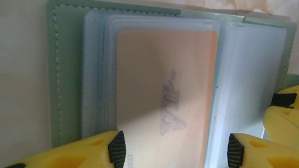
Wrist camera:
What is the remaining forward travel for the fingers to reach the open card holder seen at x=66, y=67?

7mm

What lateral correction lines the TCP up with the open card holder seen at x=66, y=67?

Left 44mm

